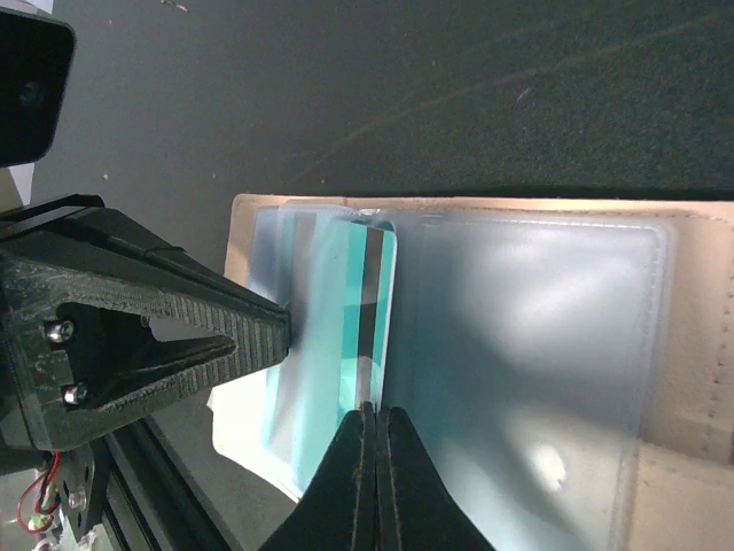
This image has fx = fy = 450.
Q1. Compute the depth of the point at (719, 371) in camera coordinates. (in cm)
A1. That's 7.4 centimetres.

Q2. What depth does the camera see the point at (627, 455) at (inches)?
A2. Close to 3.3 inches.

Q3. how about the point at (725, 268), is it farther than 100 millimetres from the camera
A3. No

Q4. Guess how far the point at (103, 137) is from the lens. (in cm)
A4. Close to 32.5 centimetres.

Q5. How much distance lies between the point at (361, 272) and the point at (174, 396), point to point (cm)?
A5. They're about 7.3 centimetres apart.

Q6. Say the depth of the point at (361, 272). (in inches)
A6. 4.8 inches, roughly.

